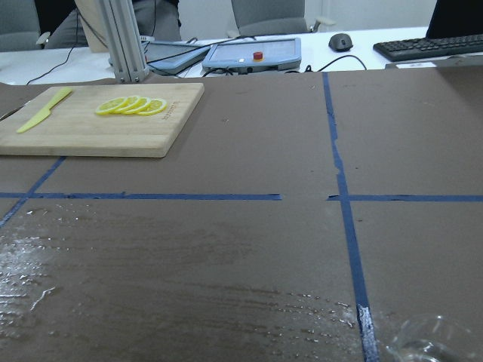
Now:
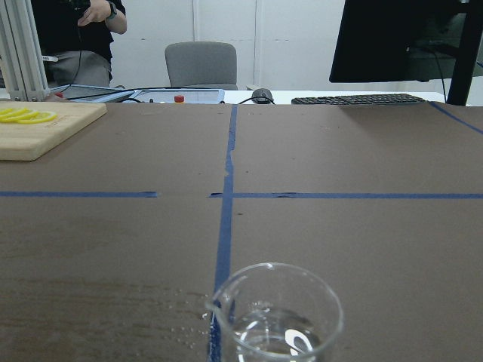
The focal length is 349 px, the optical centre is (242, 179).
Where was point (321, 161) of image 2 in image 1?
[428, 151]
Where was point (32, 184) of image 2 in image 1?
[173, 185]
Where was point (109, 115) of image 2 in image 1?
[207, 95]
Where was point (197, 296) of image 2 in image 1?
[343, 306]
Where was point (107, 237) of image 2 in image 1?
[254, 244]
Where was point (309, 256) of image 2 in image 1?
[432, 269]
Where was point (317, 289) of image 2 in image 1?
[443, 304]
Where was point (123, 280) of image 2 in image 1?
[280, 288]
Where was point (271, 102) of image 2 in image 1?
[352, 52]
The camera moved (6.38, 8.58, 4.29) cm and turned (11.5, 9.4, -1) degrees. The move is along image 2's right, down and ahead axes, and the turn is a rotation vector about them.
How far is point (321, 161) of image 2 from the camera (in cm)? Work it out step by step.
In image 1: (428, 151)
Lens distortion: small
Corrected for the turn = (428, 151) rotated by (-11.5, -9.4, 1) degrees = (360, 224)
Shift in y = 224 - 161 = 63 px
Pixels from centre = 224 - 179 = 45 px
Depth = (focal length · move down - pixels from centre · move ahead) / shift = (349 · 8.58 - 45 · 4.29) / 63 = (2994.42 - 193.05) / 63 = 2801.37 / 63 = 44.5 cm
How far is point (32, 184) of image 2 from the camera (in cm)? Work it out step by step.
In image 1: (173, 185)
Lens distortion: small
Corrected for the turn = (173, 185) rotated by (-11.5, -9.4, 1) degrees = (107, 257)
Shift in x = 107 - 32 = 75 px
Pixels from centre = 107 - 242 = -135 px
Depth = (focal length · move right - pixels from centre · move ahead) / shift = (349 · 6.38 - (-135) · 4.29) / 75 = (2226.62 - (-579.15)) / 75 = 2805.77 / 75 = 37.4 cm
